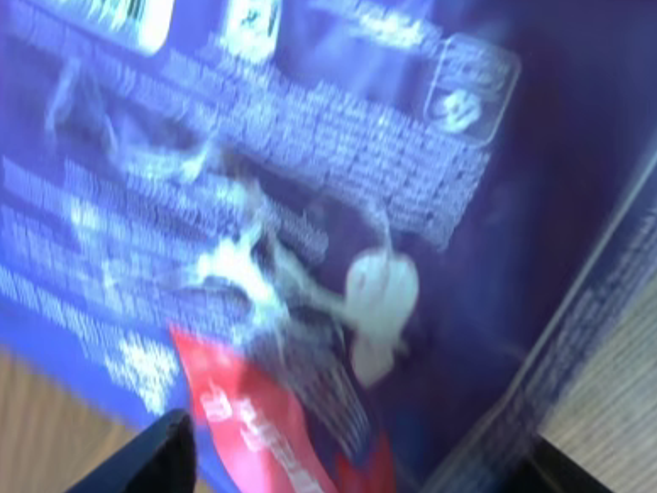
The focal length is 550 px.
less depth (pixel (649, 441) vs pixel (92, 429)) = pixel (649, 441)
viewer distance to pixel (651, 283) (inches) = 5.3
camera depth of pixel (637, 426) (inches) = 6.0
